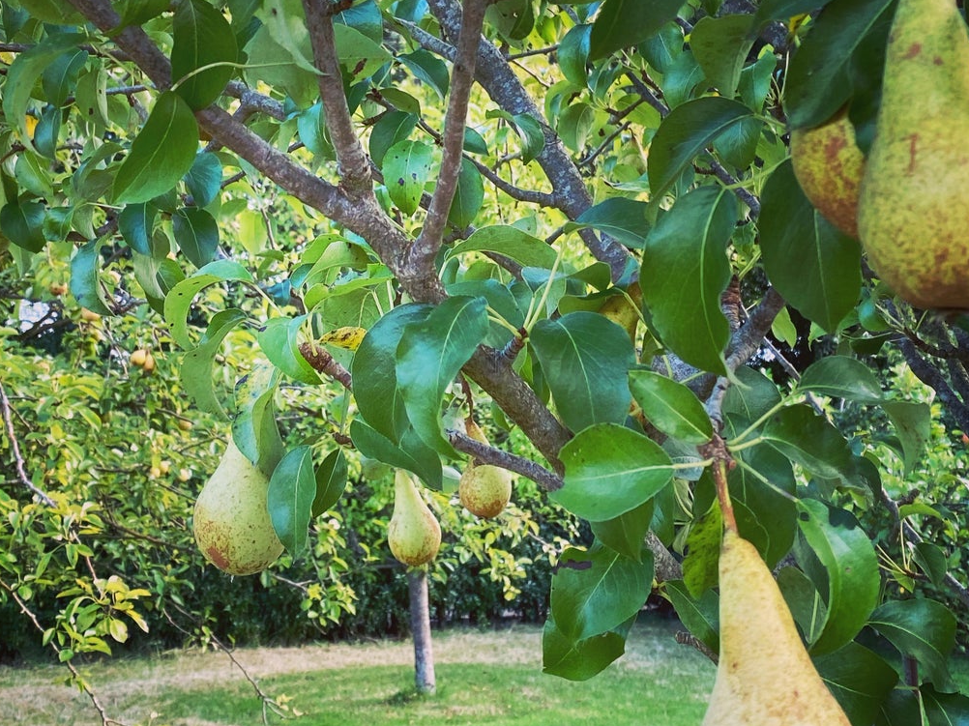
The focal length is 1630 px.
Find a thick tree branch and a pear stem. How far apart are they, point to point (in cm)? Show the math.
Thick tree branch: at (452, 130), depth ≈ 66.5 cm
Pear stem: at (721, 483), depth ≈ 61.4 cm
Offset across the image ≈ 17.2 cm
Depth offset = 66.5 - 61.4 = 5.1 cm
Total distance = sqrt(offset across the image^2 + depth offset^2) = sqrt(17.2^2 + 5.1^2) = 17.9 cm
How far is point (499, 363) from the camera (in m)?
0.734
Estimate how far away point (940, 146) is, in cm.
50.9
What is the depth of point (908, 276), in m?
0.506
